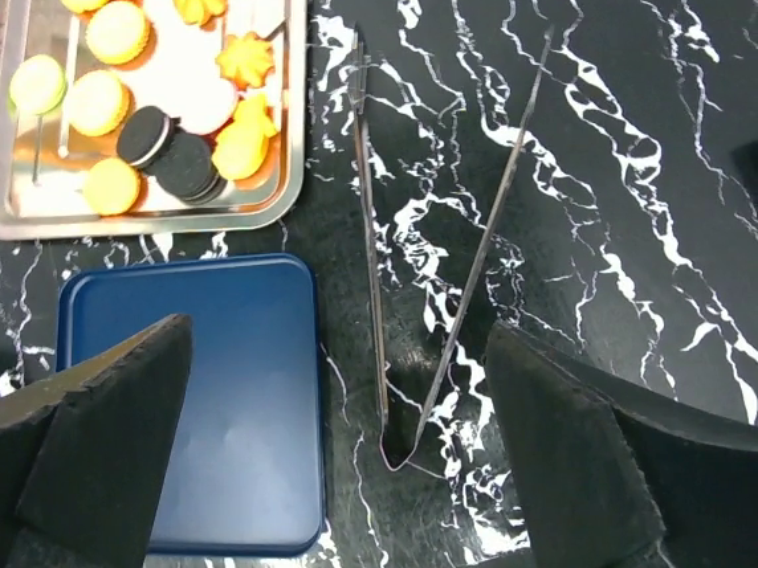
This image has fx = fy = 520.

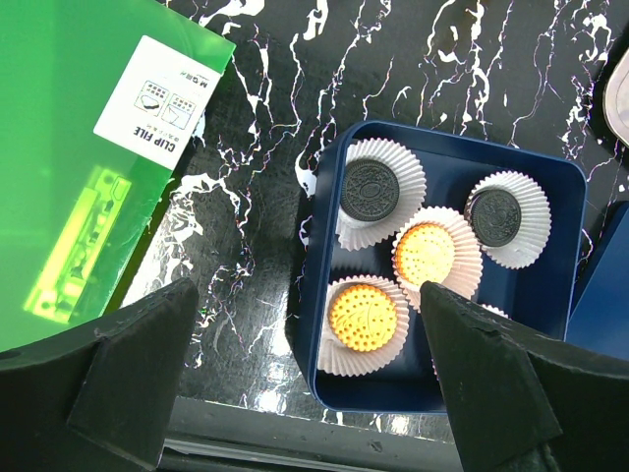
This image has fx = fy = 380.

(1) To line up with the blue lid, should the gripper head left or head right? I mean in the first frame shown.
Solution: left
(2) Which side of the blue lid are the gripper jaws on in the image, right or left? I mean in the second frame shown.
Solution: left
